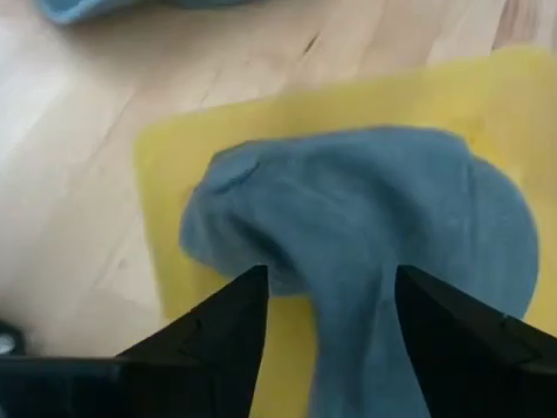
Input: To reach the yellow bin at pixel (504, 98), how far do I go left or right, up or down, forward or back? I need it in cm.
Output: right by 17.1, up by 3.9, forward by 22.9
